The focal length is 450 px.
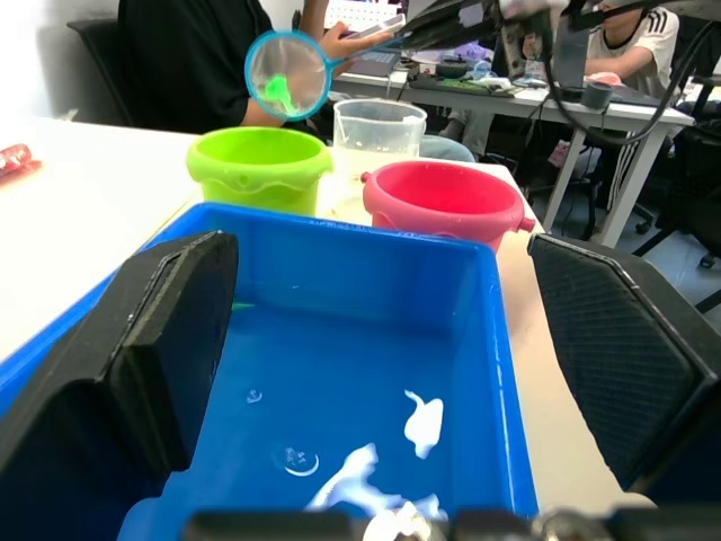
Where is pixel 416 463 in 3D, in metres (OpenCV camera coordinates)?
(0.026, 0.093, 0.207)

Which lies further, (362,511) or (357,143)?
(357,143)

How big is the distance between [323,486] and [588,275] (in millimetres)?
163

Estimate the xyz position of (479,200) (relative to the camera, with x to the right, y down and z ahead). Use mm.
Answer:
(97, -55, 361)

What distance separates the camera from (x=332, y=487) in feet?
0.64

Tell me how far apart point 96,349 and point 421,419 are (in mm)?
199

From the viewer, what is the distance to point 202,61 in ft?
2.78

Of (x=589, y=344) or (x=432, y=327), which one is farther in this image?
(x=432, y=327)

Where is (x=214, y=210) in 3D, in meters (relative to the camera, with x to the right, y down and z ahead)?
(-0.094, -0.037, 0.285)

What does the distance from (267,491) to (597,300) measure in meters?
0.17

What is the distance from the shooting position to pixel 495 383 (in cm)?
17.5

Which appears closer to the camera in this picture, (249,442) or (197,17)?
(249,442)

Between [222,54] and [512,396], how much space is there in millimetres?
928

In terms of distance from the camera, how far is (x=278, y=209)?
335 mm

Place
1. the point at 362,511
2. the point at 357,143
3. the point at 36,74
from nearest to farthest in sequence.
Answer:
the point at 362,511 → the point at 357,143 → the point at 36,74

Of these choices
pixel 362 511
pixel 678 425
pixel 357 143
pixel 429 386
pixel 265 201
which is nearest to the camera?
pixel 678 425

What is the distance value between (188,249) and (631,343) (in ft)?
0.23

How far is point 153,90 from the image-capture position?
868mm

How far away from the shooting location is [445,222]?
27.5 centimetres

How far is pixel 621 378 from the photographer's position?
6.7cm

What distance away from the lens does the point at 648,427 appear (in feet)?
0.20

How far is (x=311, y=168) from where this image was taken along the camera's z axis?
33.8 centimetres

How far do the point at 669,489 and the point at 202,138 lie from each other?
0.38 metres
